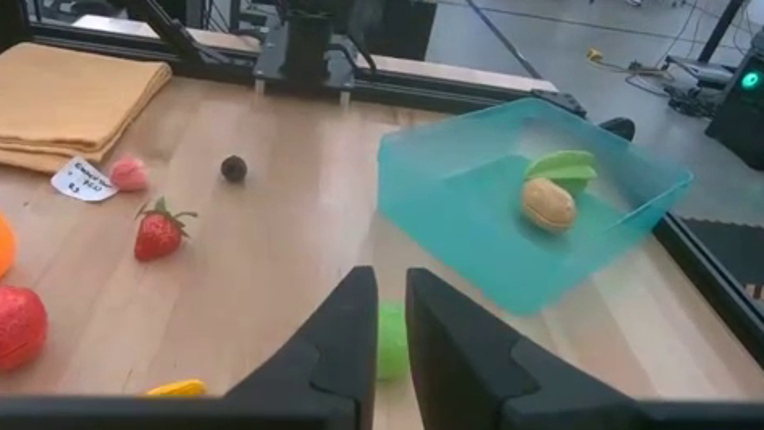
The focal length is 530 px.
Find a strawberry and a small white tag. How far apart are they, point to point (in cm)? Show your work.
Strawberry: pixel (159, 235), depth ≈ 37.8 cm
Small white tag: pixel (79, 181), depth ≈ 44.1 cm
Gap in the image plane ≈ 9.8 cm
Depth gap = 44.1 − 37.8 = 6.3 cm
Straight-line distance = √(gap in the image plane² + depth gap²) = √(9.8² + 6.3²) = 11.7 cm
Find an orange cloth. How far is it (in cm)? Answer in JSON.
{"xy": [44, 107], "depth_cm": 50.8}
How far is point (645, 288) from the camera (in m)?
0.450
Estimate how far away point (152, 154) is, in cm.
50.5
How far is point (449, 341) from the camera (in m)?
0.077
